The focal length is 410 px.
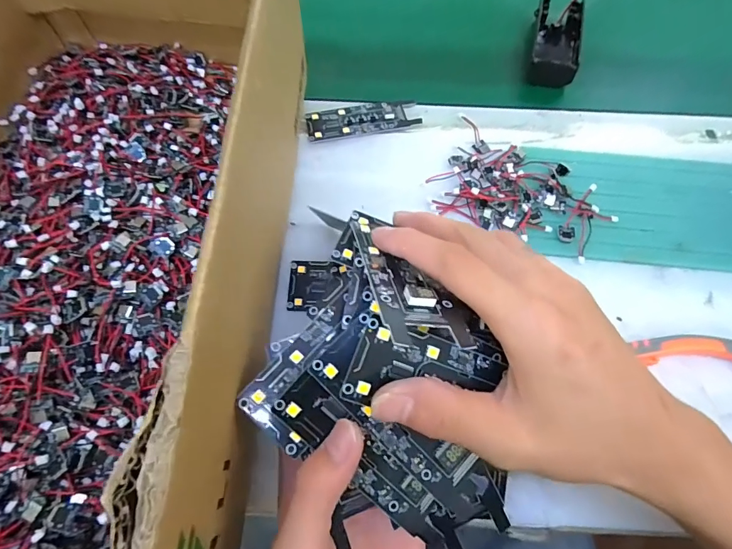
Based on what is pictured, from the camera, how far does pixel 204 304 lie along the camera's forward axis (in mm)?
139

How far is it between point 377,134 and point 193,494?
29.8 cm

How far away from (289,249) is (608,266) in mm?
241

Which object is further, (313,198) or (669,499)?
(313,198)

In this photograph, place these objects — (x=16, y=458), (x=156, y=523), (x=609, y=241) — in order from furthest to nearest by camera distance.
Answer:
(x=609, y=241) > (x=16, y=458) > (x=156, y=523)

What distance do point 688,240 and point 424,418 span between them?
0.934 ft

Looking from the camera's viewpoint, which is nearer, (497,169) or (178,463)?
(178,463)

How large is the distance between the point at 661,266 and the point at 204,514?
0.338 meters

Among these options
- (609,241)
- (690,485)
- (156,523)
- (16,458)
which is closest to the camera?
(156,523)

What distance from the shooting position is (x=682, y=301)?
0.299 m

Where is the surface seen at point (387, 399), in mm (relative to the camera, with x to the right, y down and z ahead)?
(9, 50, 163)

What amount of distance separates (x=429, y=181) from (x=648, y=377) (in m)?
0.208

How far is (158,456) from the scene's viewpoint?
117 millimetres

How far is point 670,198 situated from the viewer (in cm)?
32.3

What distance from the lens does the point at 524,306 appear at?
0.171 m

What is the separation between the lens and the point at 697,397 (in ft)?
0.903

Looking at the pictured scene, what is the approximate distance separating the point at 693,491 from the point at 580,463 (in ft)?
0.158

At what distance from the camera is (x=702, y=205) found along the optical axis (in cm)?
32.0

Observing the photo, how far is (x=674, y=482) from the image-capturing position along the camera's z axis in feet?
0.542

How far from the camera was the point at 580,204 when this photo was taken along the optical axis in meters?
0.316

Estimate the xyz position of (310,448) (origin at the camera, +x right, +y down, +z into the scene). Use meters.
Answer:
(-0.024, 0.077, 0.184)

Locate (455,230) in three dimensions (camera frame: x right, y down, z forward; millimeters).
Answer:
(47, -23, 214)

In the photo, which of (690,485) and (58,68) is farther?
(58,68)
